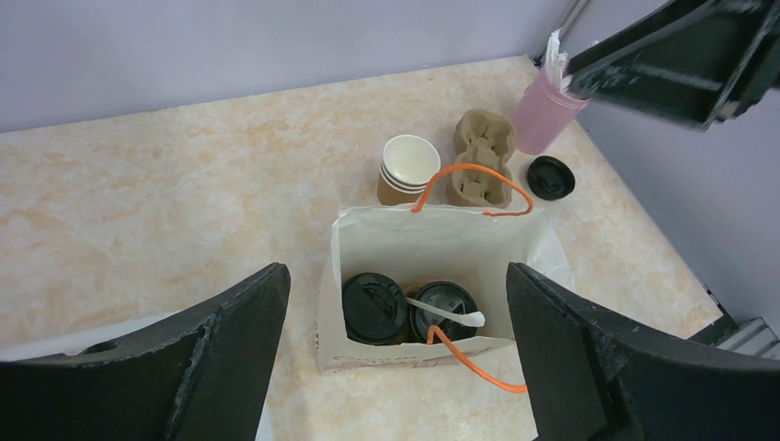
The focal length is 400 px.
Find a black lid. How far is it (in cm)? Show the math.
Position in the image: (551, 176)
Edge pixels: (533, 162), (566, 195)
Apparent span = sqrt((566 - 533)^2 + (195 - 162)^2) = 47 px
Actual span ≈ 9.0 cm
Distance from the camera = focal length * actual span / apparent span = 400 * 9.0 / 47 = 76.6 cm
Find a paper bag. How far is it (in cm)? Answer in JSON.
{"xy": [451, 243], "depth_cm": 45.9}
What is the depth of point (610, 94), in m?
0.248
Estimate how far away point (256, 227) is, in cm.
60.8
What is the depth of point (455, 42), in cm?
84.7
